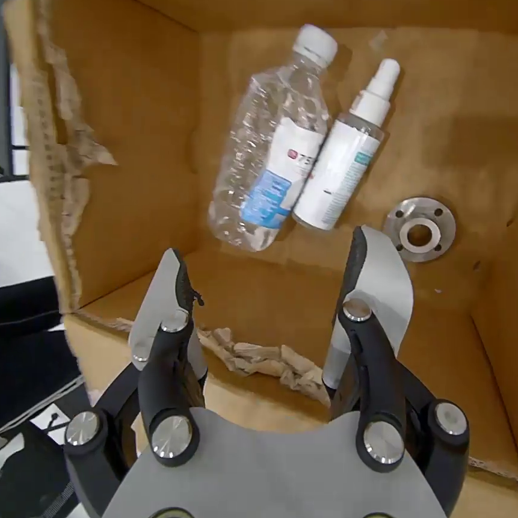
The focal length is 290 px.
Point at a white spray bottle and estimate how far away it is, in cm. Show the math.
Location: (356, 135)
Opposite edges: (308, 225), (395, 61)
Apparent size = sqrt((395 - 308)^2 + (225 - 61)^2) = 186 px
Real size ≈ 14.3 cm
Distance from the camera = focal length * real size / apparent size = 290 * 14.3 / 186 = 22.3 cm
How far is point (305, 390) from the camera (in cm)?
17.3
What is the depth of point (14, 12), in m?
0.166
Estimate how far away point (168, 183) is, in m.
0.278
